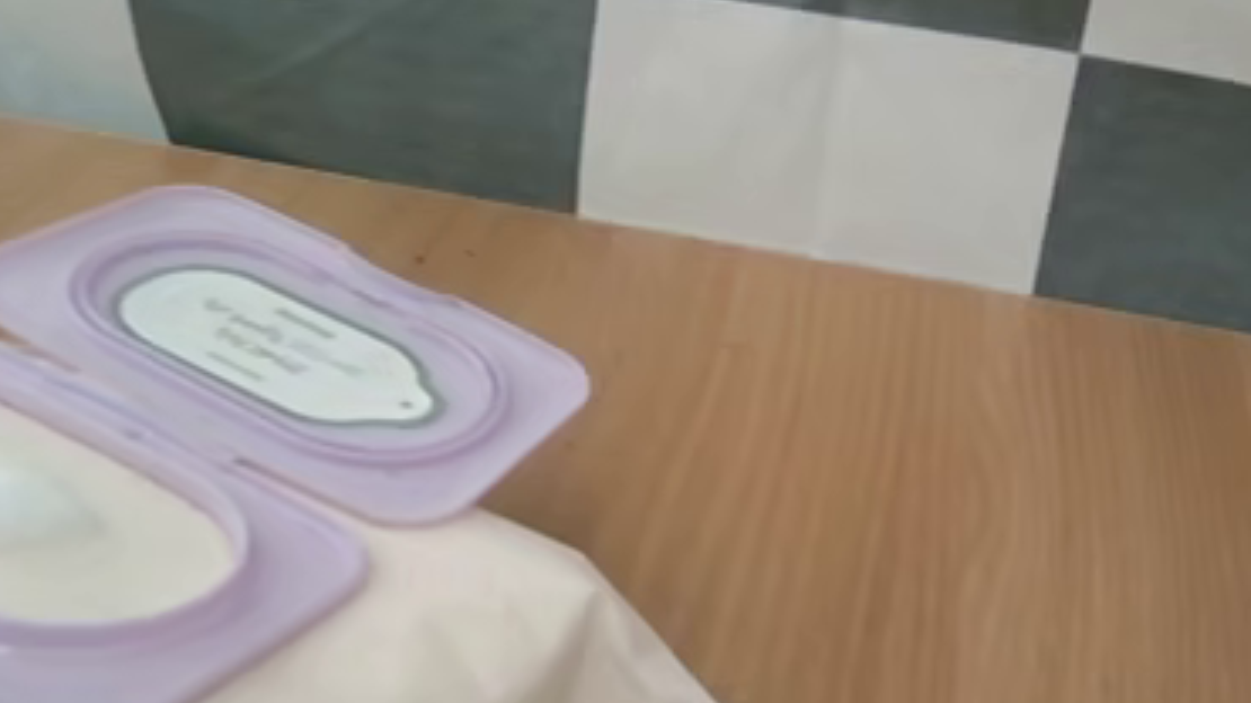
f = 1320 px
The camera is 0.215 metres above the work surface.
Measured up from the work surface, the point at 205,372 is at 0.066 metres.
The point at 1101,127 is 0.058 metres above the work surface.
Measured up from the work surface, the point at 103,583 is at 0.069 metres.
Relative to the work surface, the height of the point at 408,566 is 0.062 metres.
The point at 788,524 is 0.000 metres above the work surface.
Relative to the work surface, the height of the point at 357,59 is 0.039 metres.
